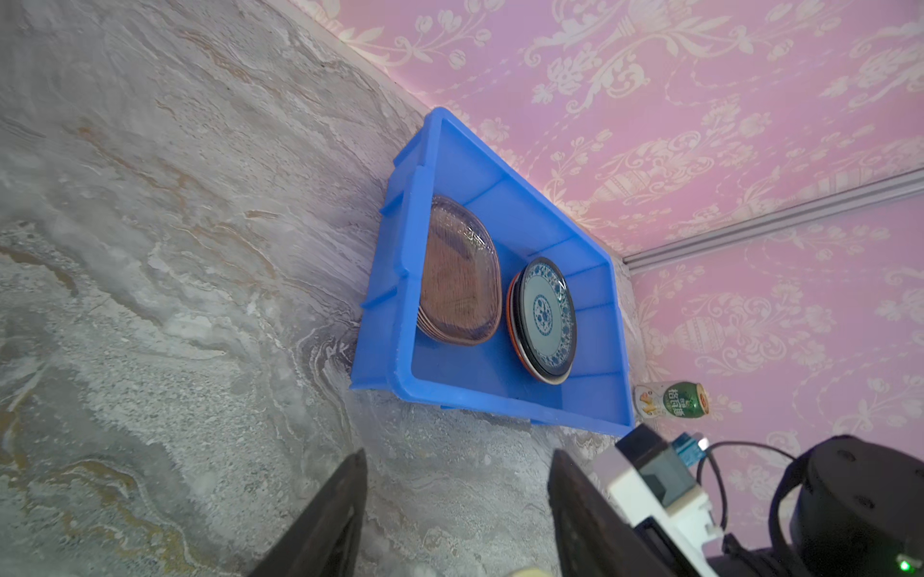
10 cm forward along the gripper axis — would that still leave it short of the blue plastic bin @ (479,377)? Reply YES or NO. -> YES
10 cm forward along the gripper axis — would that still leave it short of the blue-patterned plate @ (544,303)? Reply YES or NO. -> YES
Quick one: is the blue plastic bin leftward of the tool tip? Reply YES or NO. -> NO
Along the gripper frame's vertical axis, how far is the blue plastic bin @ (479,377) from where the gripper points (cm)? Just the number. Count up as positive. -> -17.4
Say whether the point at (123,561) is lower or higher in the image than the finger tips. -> lower
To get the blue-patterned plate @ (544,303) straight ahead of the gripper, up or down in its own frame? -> down
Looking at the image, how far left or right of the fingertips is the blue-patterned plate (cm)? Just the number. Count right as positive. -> 12.8
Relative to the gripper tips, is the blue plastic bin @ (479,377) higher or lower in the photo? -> higher
